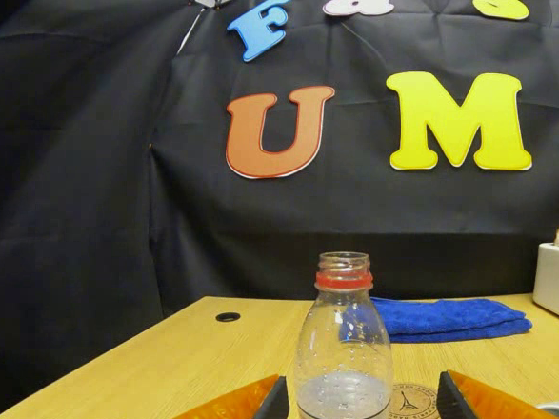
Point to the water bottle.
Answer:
[344, 376]

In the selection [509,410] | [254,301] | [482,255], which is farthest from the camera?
[254,301]

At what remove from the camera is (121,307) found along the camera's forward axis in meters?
0.745

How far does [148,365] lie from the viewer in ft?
1.257

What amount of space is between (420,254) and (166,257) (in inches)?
27.54

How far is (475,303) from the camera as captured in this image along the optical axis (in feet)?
1.508

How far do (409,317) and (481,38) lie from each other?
2.749ft

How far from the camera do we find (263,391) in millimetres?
119

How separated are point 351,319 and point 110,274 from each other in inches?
31.53

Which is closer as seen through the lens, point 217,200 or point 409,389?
point 409,389

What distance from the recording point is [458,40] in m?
0.604

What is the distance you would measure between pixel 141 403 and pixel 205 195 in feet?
2.045

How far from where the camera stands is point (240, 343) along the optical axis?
18.70 inches

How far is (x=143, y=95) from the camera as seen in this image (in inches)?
33.99

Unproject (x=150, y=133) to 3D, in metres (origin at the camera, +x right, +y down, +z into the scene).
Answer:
(-0.422, -0.280, 0.892)

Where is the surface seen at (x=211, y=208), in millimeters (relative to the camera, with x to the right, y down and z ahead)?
(-184, -8, 813)

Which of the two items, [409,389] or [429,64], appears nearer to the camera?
[409,389]

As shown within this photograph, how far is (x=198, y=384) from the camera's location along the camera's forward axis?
33.1 cm

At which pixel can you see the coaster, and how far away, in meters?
(413,403), 0.232 meters
